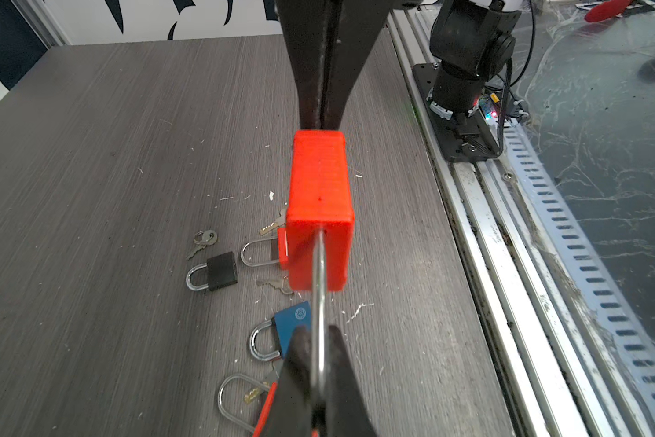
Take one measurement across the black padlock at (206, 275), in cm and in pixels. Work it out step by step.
Actual span ≈ 5.8 cm
Opposite edges: (186, 283), (235, 266)
Apparent span = √((235 - 186)² + (283 - 266)²) = 52 px
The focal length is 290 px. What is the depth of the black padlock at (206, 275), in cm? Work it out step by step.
Depth = focal length × actual span / apparent span = 290 × 5.8 / 52 = 32.3 cm
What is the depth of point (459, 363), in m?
0.260
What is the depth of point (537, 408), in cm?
23.9
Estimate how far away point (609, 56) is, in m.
0.503
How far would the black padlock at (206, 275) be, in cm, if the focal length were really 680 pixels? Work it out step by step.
Depth = focal length × actual span / apparent span = 680 × 5.8 / 52 = 75.8 cm
